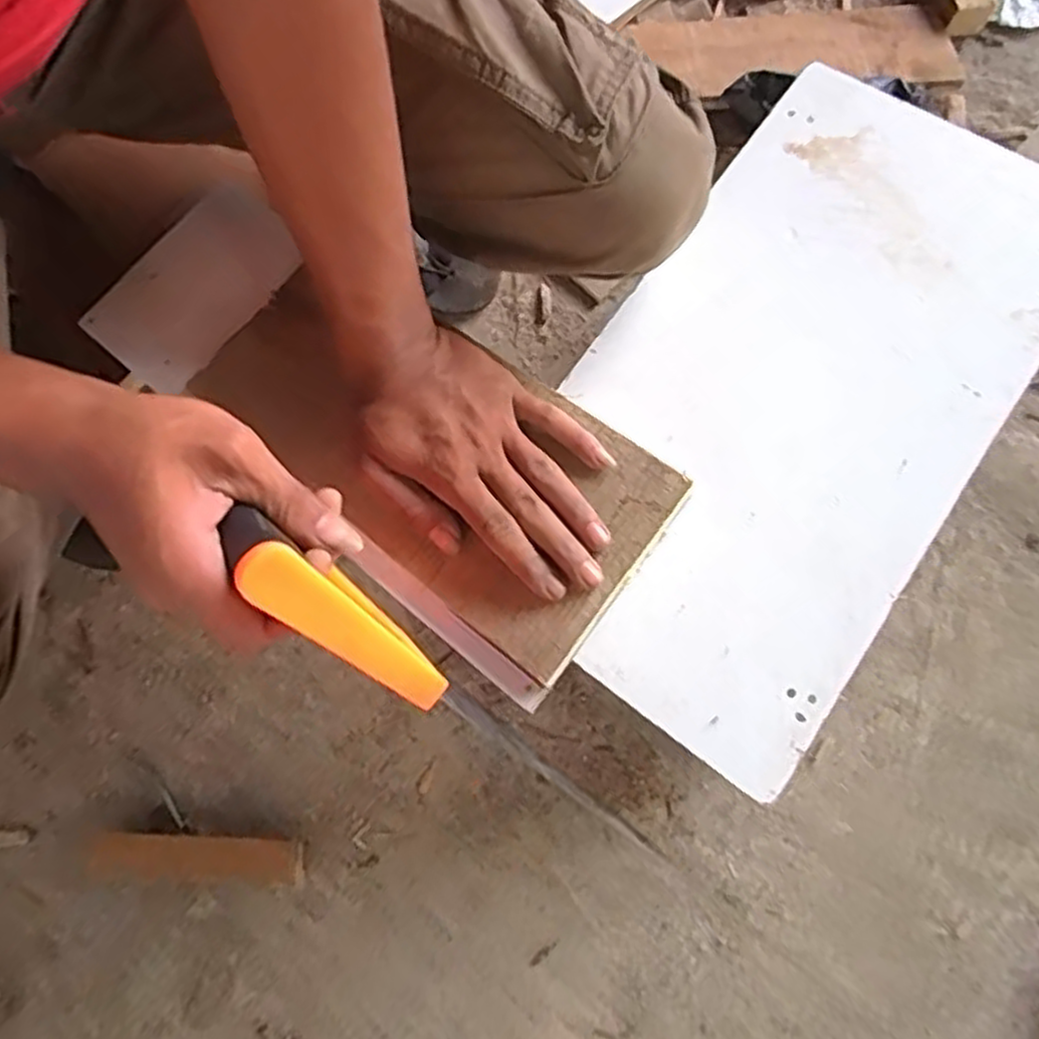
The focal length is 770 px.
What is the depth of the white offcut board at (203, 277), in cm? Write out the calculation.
Opposite edges: (120, 364), (274, 211)
Actual size ~ 15.1 cm
Size in pixels = sqrt((274 - 120)**2 + (364 - 211)**2) = 217 px
Distance = focal length * actual size / size in pixels = 770 * 15.1 / 217 = 53.6 cm
